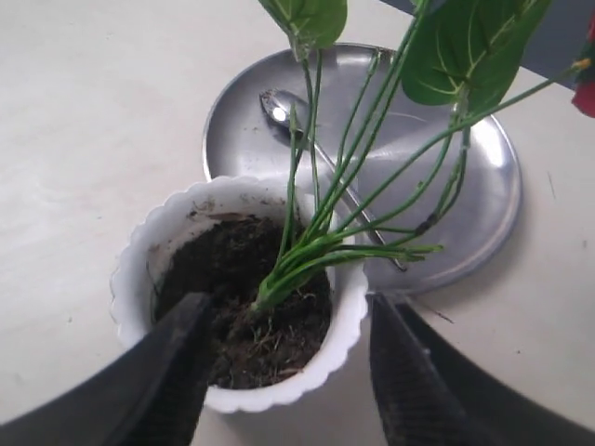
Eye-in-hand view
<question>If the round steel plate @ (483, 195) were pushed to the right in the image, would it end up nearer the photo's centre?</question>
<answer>no</answer>
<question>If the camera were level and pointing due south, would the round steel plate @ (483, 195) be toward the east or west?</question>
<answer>west</answer>
